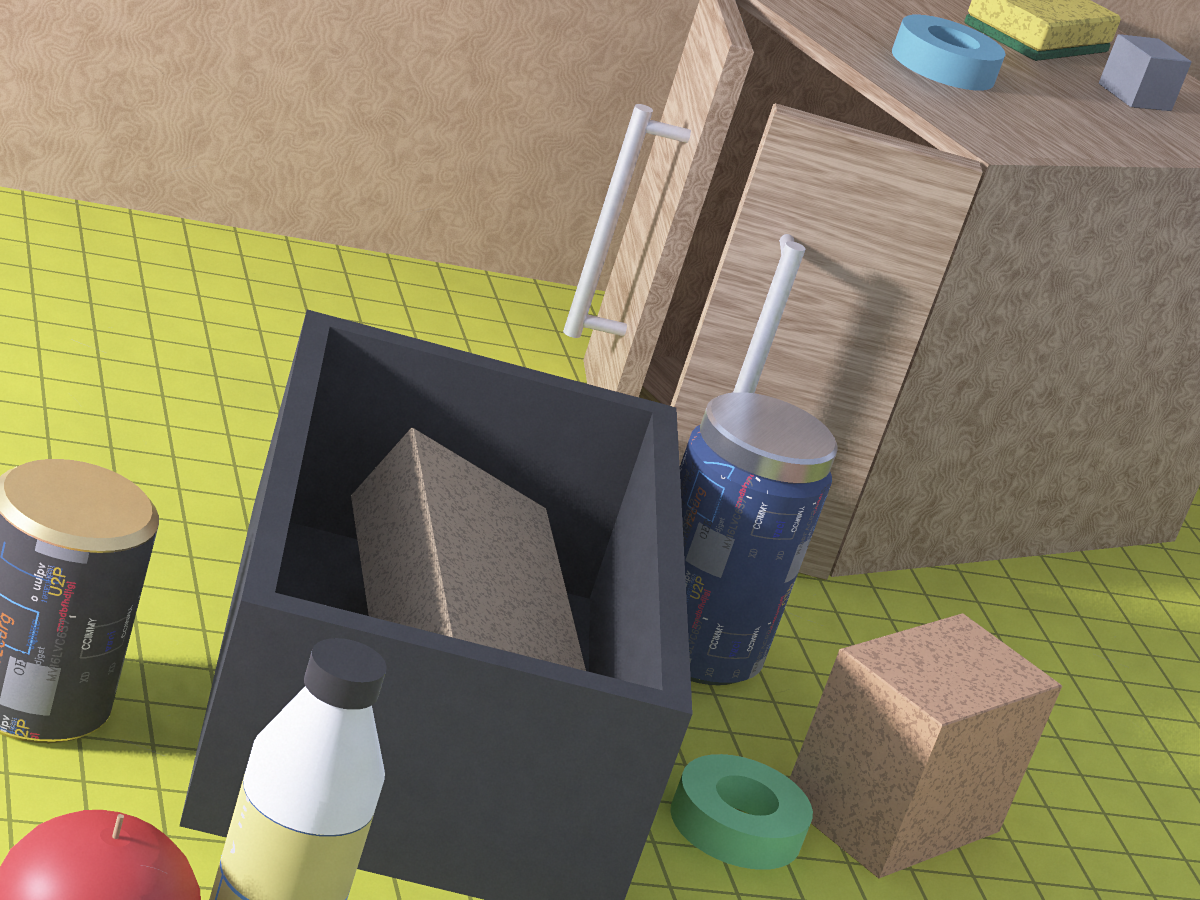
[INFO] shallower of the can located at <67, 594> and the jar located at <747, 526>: the can
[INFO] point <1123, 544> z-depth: 179 centimeters
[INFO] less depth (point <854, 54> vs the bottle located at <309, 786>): the bottle located at <309, 786>
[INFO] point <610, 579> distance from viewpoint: 148 centimeters
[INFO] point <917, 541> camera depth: 167 centimeters
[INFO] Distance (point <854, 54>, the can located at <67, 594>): 62 centimeters
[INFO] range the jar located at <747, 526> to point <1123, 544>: 43 centimeters
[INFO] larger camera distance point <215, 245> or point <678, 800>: point <215, 245>
